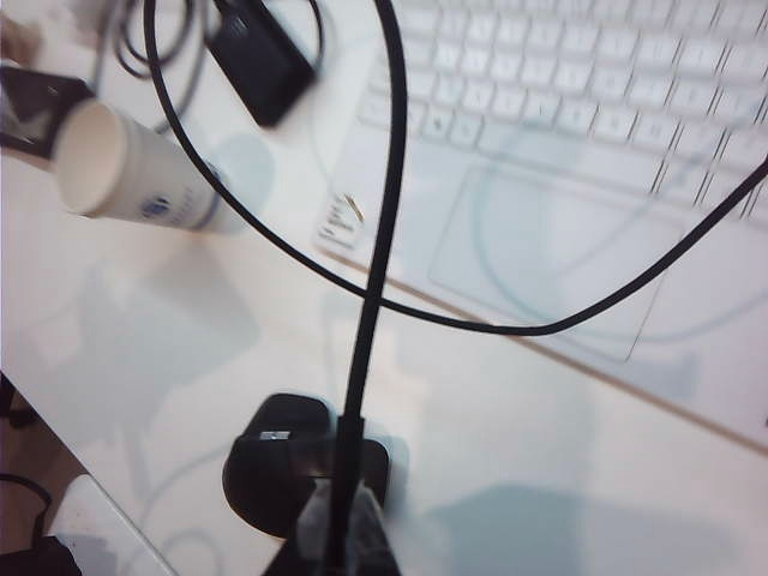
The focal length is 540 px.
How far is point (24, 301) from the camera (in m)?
0.531
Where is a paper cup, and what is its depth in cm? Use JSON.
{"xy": [118, 171], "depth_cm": 33.2}
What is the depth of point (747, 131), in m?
0.238
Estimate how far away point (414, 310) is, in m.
0.319
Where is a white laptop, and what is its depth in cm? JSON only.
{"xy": [580, 129], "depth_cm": 27.6}
